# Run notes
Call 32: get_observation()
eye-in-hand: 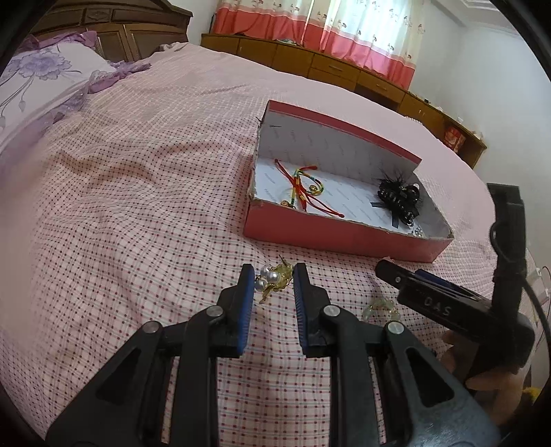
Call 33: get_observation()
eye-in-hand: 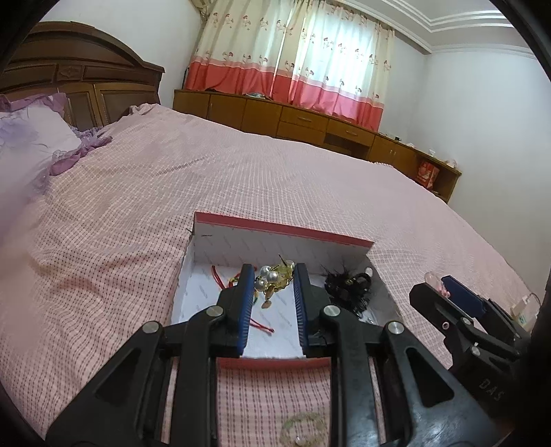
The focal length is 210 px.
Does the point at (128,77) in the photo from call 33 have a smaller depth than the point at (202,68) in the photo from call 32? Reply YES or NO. NO
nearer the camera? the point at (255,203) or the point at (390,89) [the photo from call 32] The point at (255,203)
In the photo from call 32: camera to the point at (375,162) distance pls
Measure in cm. About 30.4 cm
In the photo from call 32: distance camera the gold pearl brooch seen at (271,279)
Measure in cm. About 11.8 cm
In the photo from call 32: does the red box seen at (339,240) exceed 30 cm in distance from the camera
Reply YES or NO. NO
